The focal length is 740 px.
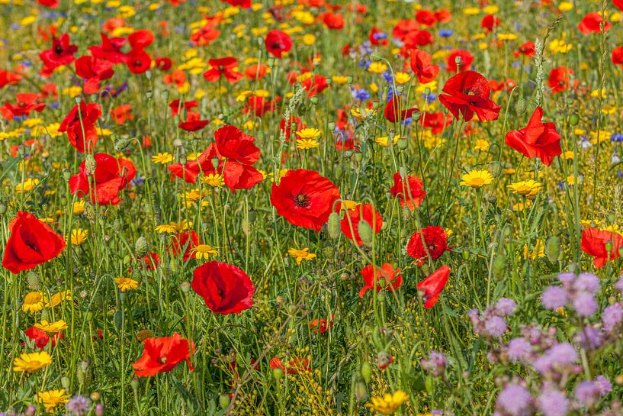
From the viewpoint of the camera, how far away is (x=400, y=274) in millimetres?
2068

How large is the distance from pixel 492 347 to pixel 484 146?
1523 millimetres

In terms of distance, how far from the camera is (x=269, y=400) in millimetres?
2076

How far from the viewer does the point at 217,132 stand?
86.2 inches

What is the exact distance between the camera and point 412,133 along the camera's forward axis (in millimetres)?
3975

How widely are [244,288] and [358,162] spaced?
0.77 meters

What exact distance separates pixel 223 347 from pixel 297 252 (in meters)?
0.36

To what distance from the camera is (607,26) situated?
2.83 m

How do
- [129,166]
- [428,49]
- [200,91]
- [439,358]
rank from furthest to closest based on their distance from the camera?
[428,49] → [200,91] → [129,166] → [439,358]

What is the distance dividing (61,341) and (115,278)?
229mm

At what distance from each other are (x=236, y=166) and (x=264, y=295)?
50 cm

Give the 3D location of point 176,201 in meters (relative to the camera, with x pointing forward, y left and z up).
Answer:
(2.96, 0.54, 0.02)

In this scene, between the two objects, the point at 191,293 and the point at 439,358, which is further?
the point at 191,293

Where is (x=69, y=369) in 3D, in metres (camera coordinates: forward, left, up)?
(1.94, 0.64, -0.42)

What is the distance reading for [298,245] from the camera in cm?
247

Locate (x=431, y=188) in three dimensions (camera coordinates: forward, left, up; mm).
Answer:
(2854, -464, 76)

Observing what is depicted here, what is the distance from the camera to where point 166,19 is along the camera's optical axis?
22.3 ft

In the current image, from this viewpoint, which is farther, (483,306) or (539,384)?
(483,306)

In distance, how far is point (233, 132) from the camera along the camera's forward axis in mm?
2230

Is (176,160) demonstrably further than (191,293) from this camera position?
Yes

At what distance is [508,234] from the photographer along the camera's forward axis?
6.44 ft

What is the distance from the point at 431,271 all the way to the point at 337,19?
9.96ft

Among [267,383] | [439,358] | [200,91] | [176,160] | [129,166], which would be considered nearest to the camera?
[439,358]
